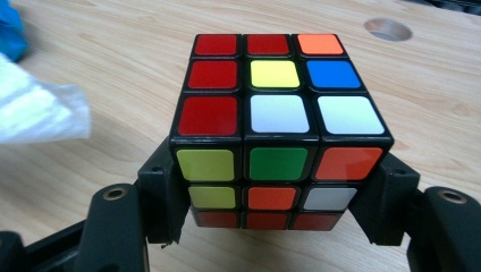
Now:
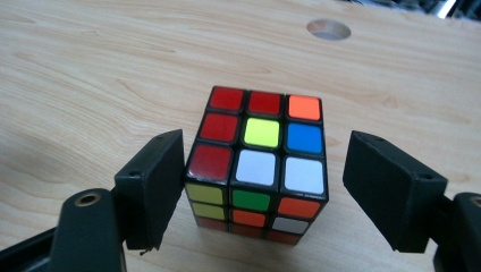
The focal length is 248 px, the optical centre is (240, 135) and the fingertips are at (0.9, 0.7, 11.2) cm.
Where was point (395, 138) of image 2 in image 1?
[469, 148]
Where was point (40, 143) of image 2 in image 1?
[107, 121]
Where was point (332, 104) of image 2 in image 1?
[397, 107]
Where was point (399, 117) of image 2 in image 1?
[472, 126]
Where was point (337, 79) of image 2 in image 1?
[400, 82]
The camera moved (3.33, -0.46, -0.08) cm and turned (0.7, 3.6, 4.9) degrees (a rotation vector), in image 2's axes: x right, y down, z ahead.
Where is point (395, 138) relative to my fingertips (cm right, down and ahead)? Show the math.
Same point in image 1: (469, 148)
Lens distortion: small
Corrected for the turn = (469, 148) rotated by (-0.7, -3.6, -4.9) degrees = (442, 132)
Parallax in x = 442 − 395 = 47 px
Pixels from centre = 442 − 240 = 202 px
Depth = (focal length × move right − pixels from centre × move ahead) ÷ parallax = (248 × 3.33 − 202 × (-0.08)) ÷ 47 = (825.84 − (-16.16)) ÷ 47 = 842 ÷ 47 = 17.9 cm
Right of the camera = (x − centre x) × depth ÷ focal length = (395 − 240) × 17.9 ÷ 248 = 11.2 cm
Down from the camera = (y − centre y) × depth ÷ focal length = (138 − 135) × 17.9 ÷ 248 = 0.2 cm
Offset = (right, down, depth) − fingertips = (11.2, 0.2, 17.9) − (0.9, 0.7, 11.2) = (10.3, -0.5, 6.7) cm
Between the fingers? no
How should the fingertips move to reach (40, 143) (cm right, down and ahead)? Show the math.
Same point in image 1: (107, 121)
Lens distortion: small
Corrected for the turn = (107, 121) rotated by (-0.7, -3.6, -4.9) degrees = (86, 136)
Parallax in x = 86 − 40 = 46 px
Pixels from centre = 86 − 240 = -154 px
Depth = (focal length × move right − pixels from centre × move ahead) ÷ parallax = (248 × 3.33 − (-154) × (-0.08)) ÷ 46 = (825.84 − 12.32) ÷ 46 = 813.52 ÷ 46 = 17.7 cm
Right of the camera ≈ -14.5 cm
Down from the camera ≈ 0.6 cm
Offset = (right, down, depth) − fingertips = (-14.5, 0.6, 17.7) − (0.9, 0.7, 11.2) = (-15.4, -0.1, 6.5) cm
Between the fingers? no
